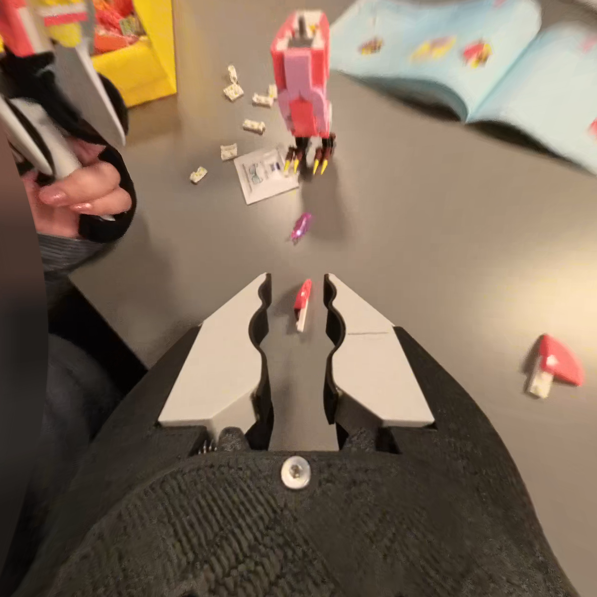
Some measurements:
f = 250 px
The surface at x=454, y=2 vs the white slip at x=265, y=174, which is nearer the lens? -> the white slip at x=265, y=174
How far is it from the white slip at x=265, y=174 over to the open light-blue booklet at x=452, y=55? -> 19.4 cm
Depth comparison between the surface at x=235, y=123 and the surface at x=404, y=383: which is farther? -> the surface at x=235, y=123
